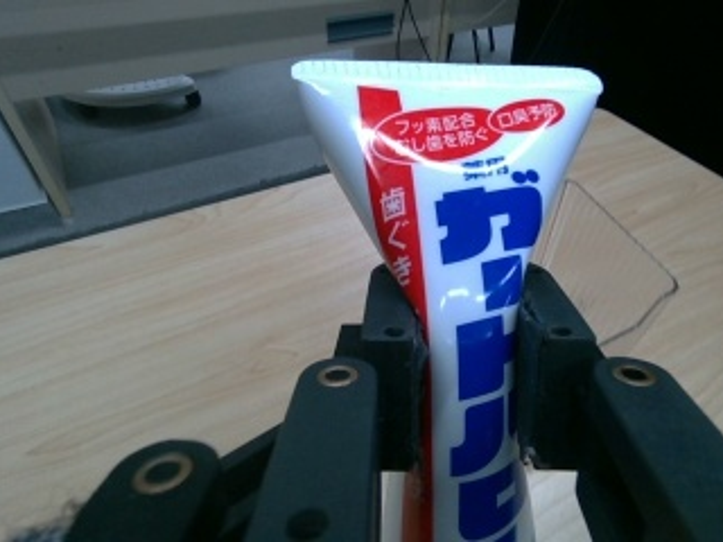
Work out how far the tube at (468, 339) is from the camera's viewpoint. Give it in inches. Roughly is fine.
3in.
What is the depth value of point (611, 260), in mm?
273mm.
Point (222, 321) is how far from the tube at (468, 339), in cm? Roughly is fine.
29cm.
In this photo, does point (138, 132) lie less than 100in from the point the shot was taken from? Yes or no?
Yes.
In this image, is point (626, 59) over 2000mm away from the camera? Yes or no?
No.
